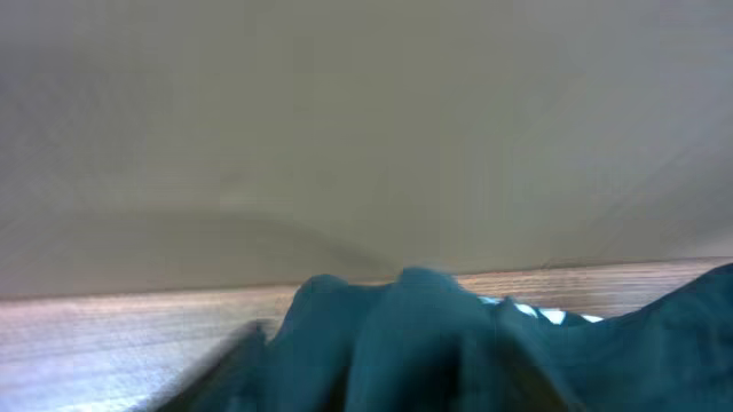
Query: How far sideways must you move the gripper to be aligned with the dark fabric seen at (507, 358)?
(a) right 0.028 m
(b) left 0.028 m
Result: (a)
